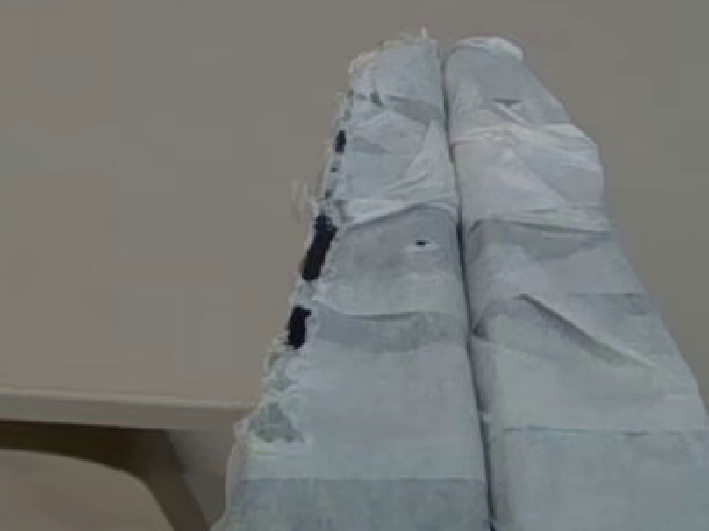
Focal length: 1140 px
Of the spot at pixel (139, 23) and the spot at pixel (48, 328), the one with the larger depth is the spot at pixel (139, 23).
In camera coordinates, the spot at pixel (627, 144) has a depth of 25.8cm.
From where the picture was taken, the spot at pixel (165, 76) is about 26.9cm away.
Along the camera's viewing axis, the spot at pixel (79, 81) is 26.9cm out.
